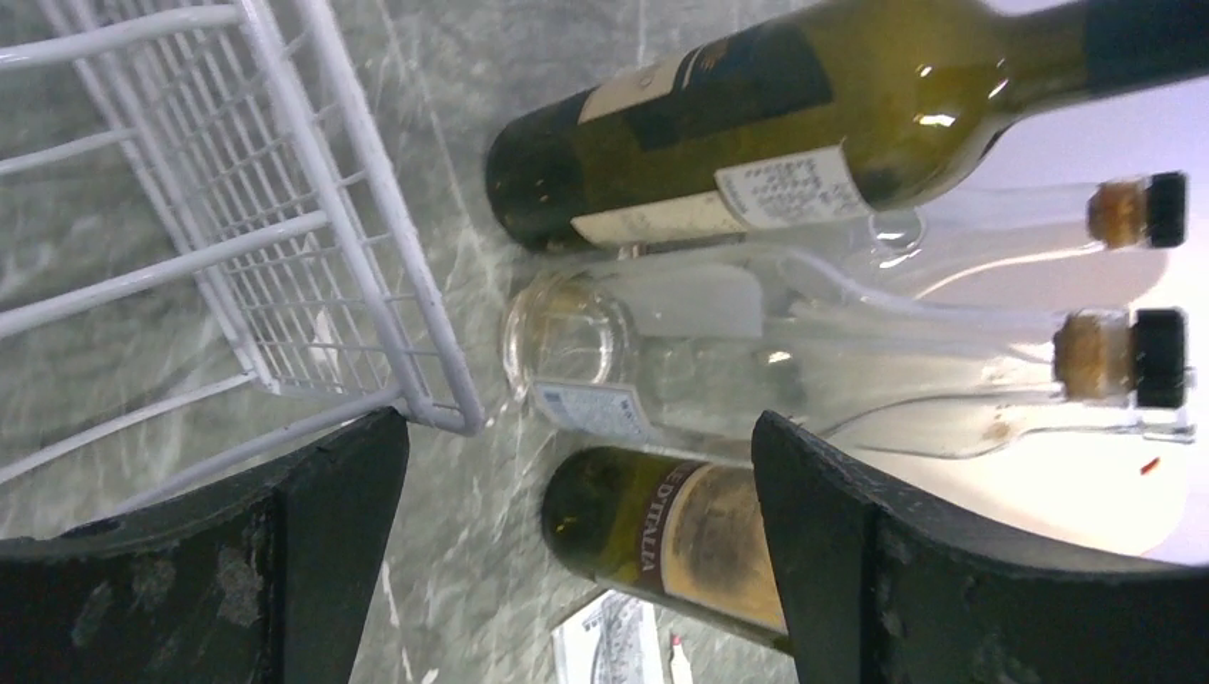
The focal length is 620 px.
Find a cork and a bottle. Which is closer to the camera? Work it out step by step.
Cork: pixel (1118, 200), depth ≈ 23.2 cm
Bottle: pixel (652, 523), depth ≈ 27.7 cm
Depths: 23.2 < 27.7
Closer: cork
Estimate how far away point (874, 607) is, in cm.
8.1
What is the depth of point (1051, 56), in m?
0.164
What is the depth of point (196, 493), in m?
0.091
